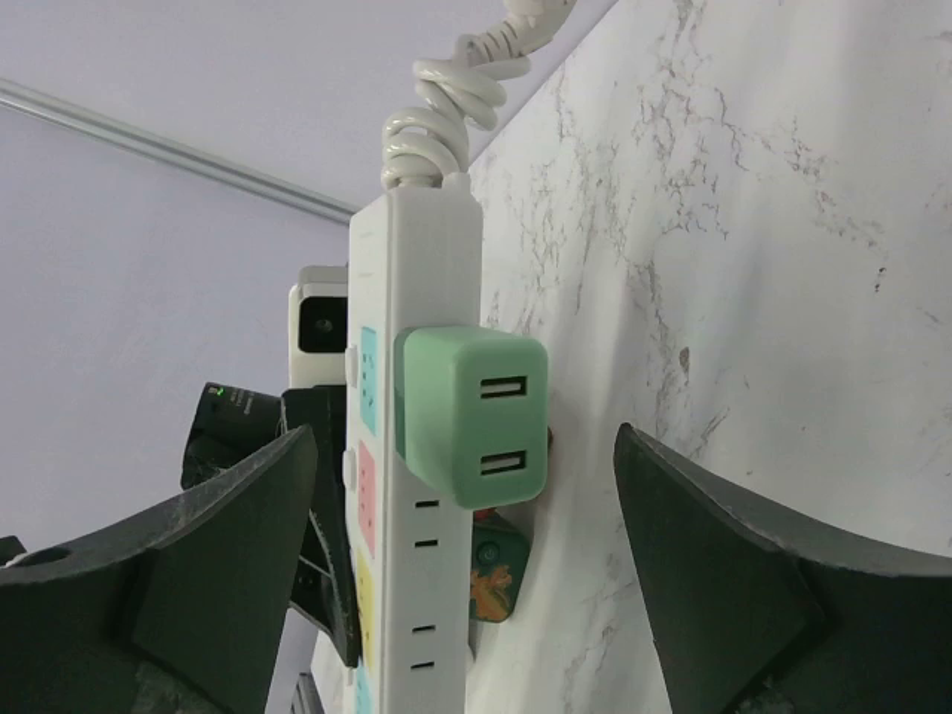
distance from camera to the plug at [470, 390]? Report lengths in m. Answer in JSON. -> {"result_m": 0.134}
